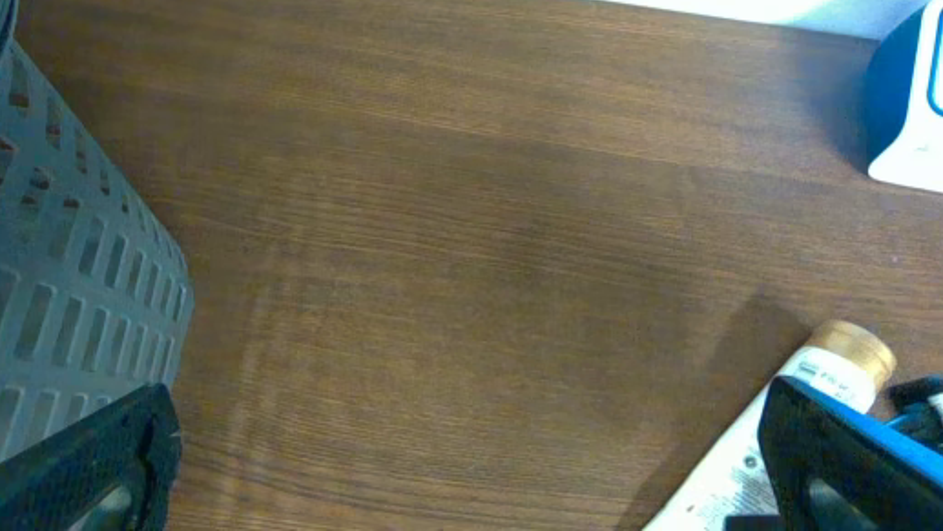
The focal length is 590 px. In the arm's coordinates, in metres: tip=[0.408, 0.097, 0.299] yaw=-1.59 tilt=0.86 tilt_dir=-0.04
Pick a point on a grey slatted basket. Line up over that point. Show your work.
Grey slatted basket: at (41, 291)
Spot straight below the gripper: (454, 446)
Gap right in the picture ~ -0.159 m
Gap up in the picture ~ 0.048 m
Picture right, in the arm's axes = (cos(yaw), sin(yaw)) = (cos(-1.59), sin(-1.59)) = (-0.019, -1.000)
Picture up, in the arm's axes = (-sin(yaw), cos(yaw)) = (1.000, -0.019)
Move = gap right * picture right + gap up * picture up = -0.159 * (-0.019, -1.000) + 0.048 * (1.000, -0.019) = (0.051, 0.158) m
Target = tip + move = (0.408, 0.097) + (0.051, 0.158) = (0.459, 0.255) m
Distance to move = sqrt(0.051**2 + 0.158**2) = 0.166 m
Lined up before moving (within 0.02 m)? 0.166 >= 0.02, so no
